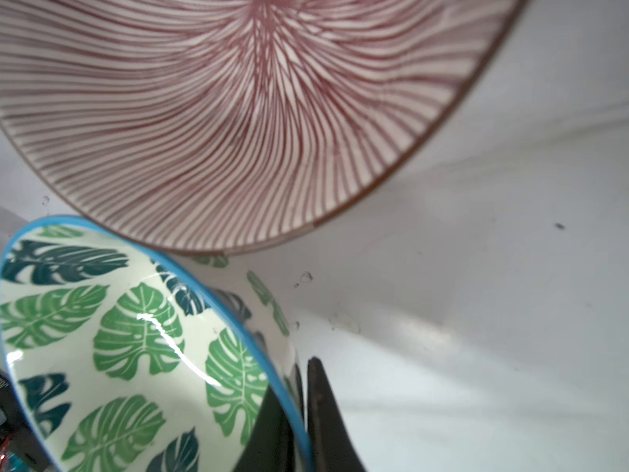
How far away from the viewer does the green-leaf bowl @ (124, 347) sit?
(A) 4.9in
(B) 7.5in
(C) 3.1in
(A) 4.9in
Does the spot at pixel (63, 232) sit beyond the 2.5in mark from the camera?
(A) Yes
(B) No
(A) Yes
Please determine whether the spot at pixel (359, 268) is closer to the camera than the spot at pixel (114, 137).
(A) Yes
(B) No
(B) No
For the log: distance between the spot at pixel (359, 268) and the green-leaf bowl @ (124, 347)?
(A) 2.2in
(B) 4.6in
(B) 4.6in
